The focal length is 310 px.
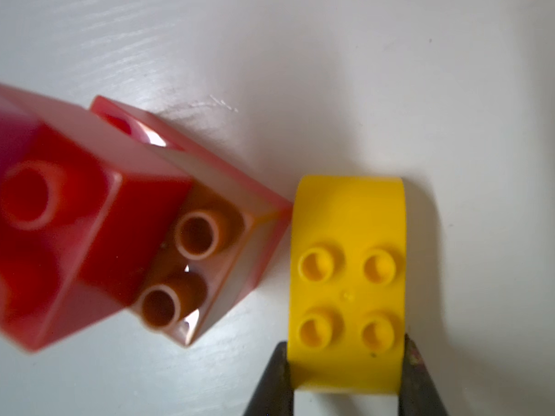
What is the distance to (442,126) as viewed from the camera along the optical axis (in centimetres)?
8.6

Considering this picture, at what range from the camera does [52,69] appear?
0.118 metres

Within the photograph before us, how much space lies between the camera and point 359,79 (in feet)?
0.300

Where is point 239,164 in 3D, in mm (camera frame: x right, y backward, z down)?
(-11, -103, -13)

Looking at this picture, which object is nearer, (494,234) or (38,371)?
(494,234)

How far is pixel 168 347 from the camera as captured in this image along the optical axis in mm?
115

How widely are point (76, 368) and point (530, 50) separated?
0.177 metres

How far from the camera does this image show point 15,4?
120 millimetres

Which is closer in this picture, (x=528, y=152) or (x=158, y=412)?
(x=528, y=152)

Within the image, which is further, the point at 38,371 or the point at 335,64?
the point at 38,371

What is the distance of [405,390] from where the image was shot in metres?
0.075

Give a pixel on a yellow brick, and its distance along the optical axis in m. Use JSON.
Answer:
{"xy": [348, 284], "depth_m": 0.083}

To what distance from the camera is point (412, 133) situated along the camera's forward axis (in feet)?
0.291

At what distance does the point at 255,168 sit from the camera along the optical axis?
10.2cm

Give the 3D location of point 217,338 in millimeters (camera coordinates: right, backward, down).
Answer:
(-18, -110, 40)

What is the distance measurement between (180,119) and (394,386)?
99 millimetres

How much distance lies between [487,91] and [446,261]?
0.167 ft

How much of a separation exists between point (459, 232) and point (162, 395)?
4.35 inches
